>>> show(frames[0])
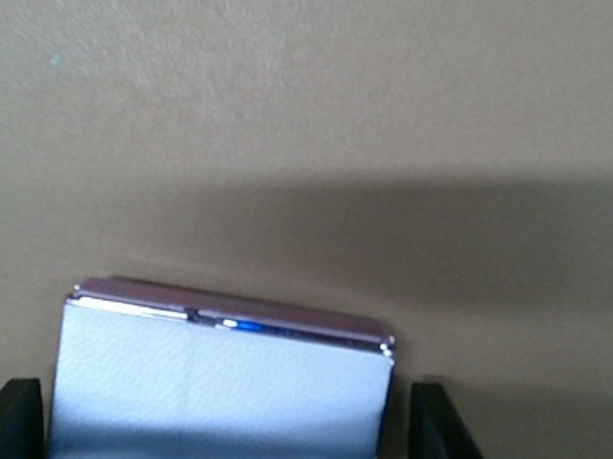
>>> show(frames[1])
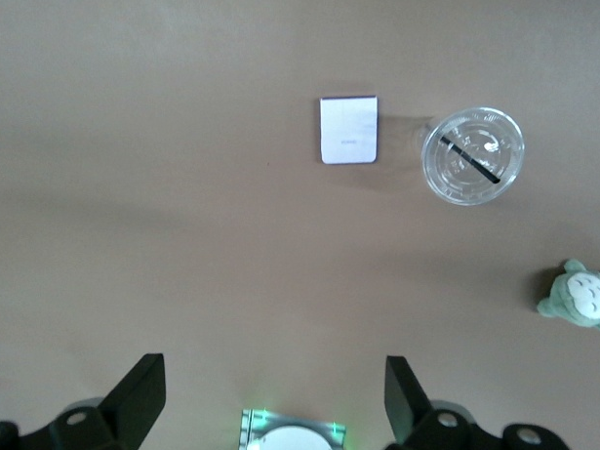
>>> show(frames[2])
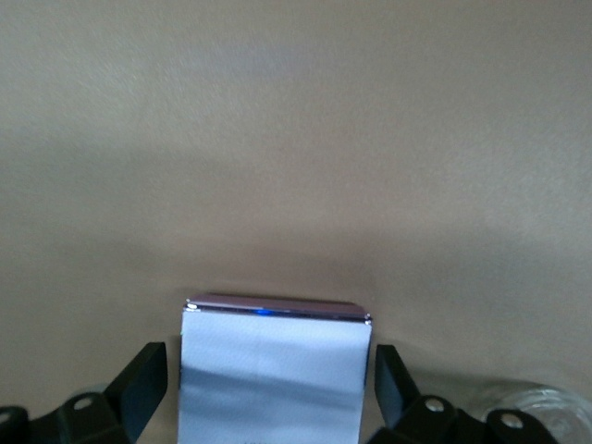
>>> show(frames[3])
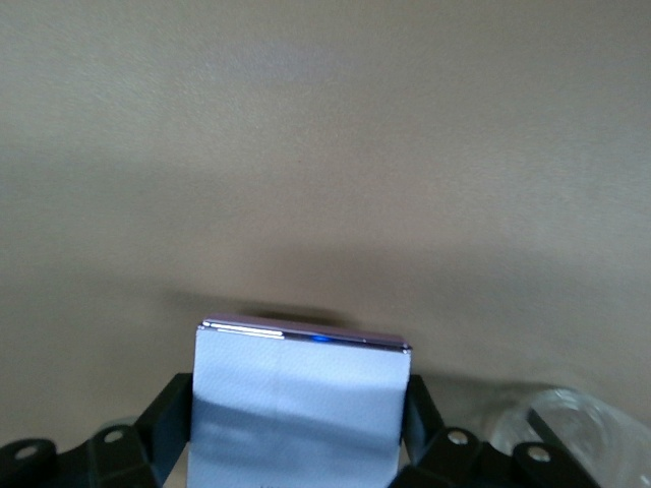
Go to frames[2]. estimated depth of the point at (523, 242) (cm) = 15.0
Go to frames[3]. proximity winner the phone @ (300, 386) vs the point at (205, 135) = phone @ (300, 386)
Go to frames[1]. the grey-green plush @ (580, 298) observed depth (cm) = 49.8
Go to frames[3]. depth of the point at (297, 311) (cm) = 17.1
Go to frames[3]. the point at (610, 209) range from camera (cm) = 16.7
